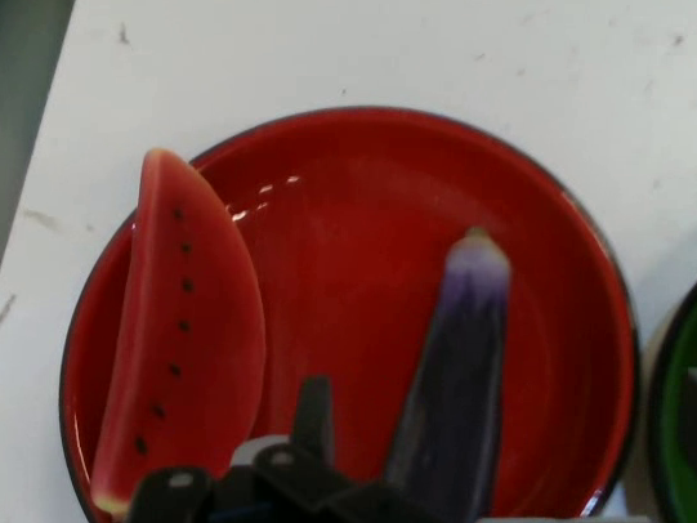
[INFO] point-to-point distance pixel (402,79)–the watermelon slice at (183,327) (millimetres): 196
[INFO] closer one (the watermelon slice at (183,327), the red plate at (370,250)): watermelon slice
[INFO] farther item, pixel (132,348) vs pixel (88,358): pixel (88,358)
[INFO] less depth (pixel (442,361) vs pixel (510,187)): pixel (442,361)
